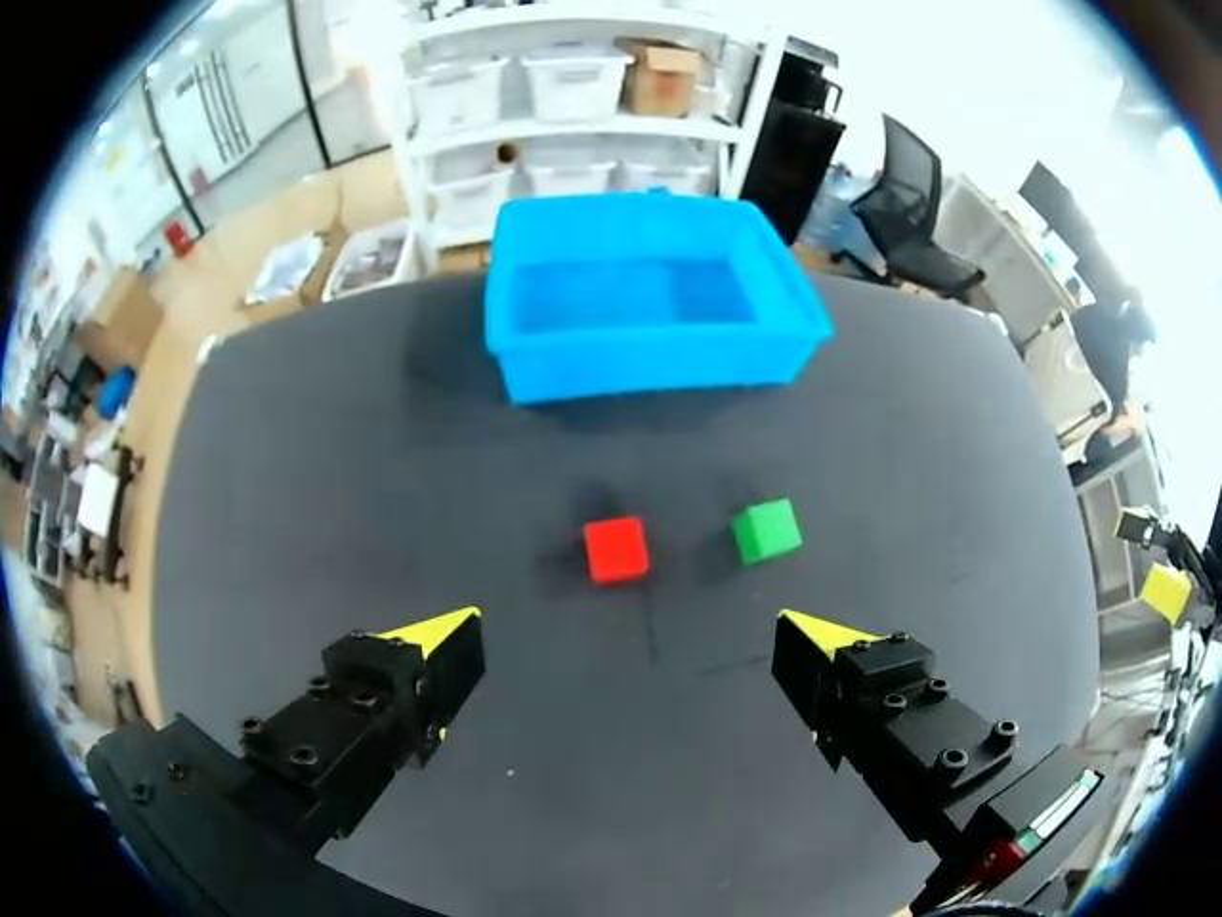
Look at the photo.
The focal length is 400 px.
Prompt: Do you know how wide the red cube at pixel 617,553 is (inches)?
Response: 1.3 inches

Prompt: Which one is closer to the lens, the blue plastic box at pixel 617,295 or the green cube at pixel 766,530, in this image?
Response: the green cube

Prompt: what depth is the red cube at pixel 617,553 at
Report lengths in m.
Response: 0.214 meters

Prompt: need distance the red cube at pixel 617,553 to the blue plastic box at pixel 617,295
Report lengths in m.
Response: 0.222 meters

